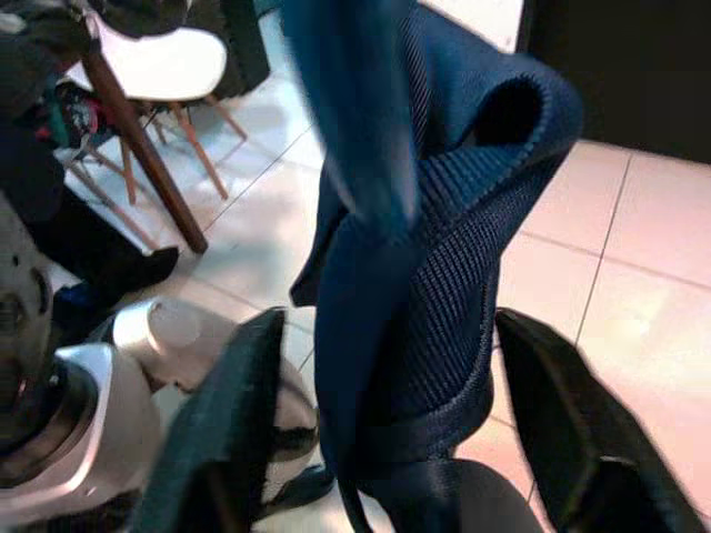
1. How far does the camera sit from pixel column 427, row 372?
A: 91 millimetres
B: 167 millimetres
A
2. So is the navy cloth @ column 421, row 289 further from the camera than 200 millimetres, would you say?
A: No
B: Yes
A
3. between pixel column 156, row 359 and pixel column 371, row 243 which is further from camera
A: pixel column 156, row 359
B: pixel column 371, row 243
A
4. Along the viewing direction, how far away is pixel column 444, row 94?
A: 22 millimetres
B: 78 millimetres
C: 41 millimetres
B
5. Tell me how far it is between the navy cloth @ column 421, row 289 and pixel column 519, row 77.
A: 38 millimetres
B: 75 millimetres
A
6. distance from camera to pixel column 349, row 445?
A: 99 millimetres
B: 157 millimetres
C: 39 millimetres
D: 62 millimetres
A
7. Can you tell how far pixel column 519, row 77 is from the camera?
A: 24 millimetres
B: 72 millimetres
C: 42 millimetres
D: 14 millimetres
B
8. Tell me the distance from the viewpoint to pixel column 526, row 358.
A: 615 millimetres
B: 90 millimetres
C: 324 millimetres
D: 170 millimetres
B
